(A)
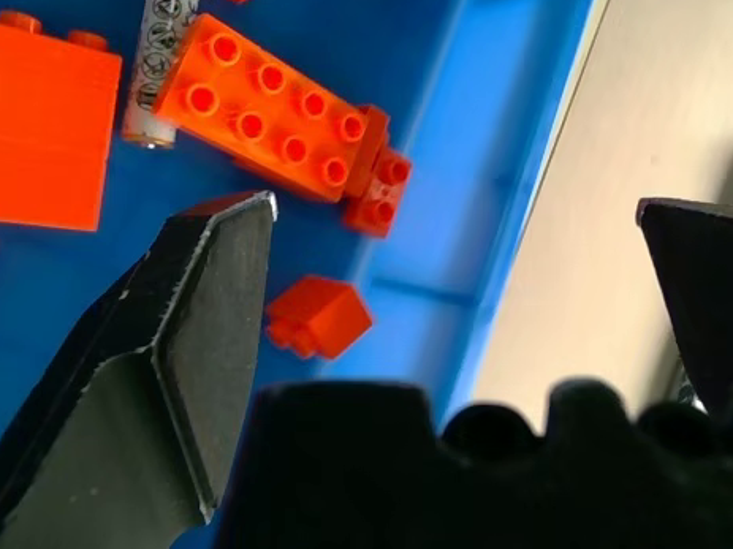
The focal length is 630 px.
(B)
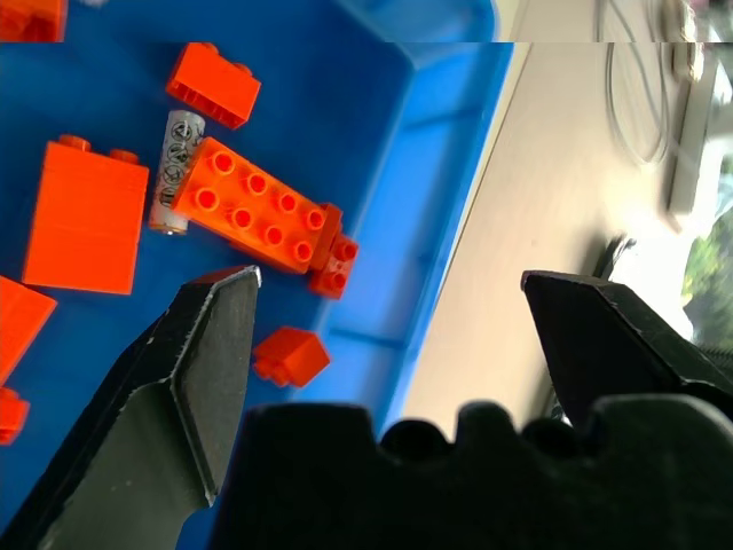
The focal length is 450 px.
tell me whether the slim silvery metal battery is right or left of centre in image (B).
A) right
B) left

B

